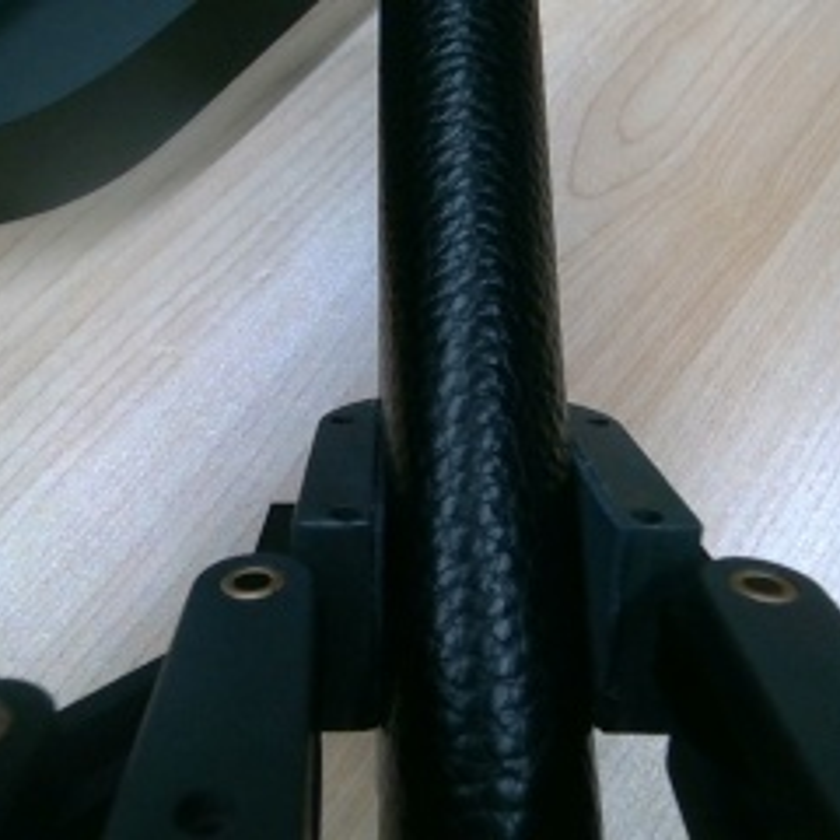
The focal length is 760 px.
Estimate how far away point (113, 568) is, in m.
0.163
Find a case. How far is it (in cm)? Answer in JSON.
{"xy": [470, 264], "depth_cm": 9.1}
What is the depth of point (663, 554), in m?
0.076
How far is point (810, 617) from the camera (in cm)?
6.6
